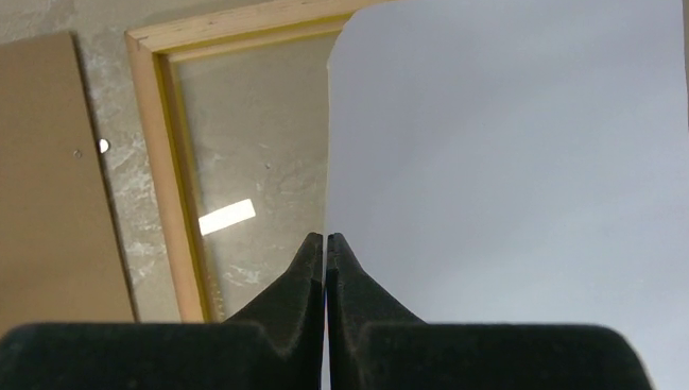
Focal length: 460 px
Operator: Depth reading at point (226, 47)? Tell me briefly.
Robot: Point (226, 47) sits 27.1 cm from the camera.
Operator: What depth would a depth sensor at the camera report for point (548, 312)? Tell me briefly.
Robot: Point (548, 312) lies at roughly 27.9 cm from the camera.
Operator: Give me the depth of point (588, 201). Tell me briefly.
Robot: Point (588, 201) is at a depth of 26.9 cm.
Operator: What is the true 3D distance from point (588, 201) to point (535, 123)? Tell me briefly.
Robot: As the crow flies, point (588, 201) to point (535, 123) is 5.5 cm.
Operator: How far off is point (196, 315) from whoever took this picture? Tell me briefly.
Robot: Looking through the camera, point (196, 315) is about 28.1 cm away.
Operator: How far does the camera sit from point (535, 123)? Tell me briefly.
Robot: In this image, the depth of point (535, 123) is roughly 26.4 cm.
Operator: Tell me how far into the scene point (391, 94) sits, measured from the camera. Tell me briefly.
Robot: Point (391, 94) sits 26.6 cm from the camera.
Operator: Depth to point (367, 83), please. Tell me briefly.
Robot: From the lens, point (367, 83) is about 26.7 cm away.
